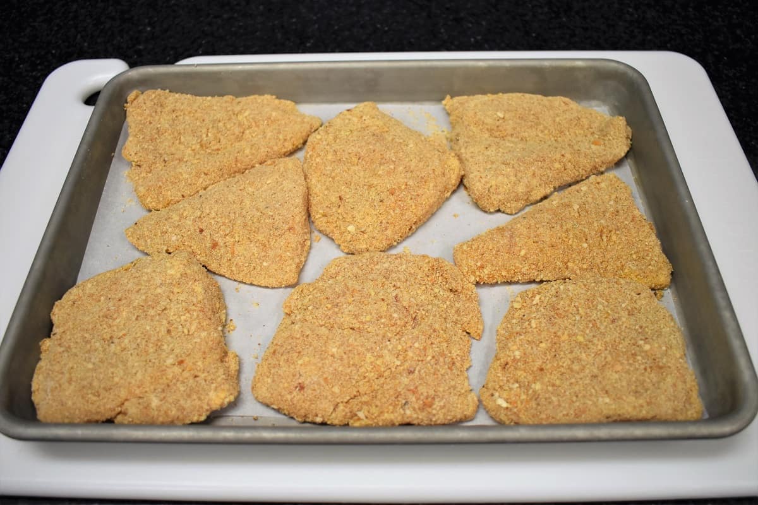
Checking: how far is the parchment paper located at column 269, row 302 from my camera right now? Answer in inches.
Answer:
23.5 in
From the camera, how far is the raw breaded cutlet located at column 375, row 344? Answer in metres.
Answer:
0.556 m
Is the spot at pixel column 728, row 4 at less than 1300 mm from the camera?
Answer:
yes
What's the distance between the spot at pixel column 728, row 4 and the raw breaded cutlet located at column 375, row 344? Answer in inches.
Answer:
19.0 in
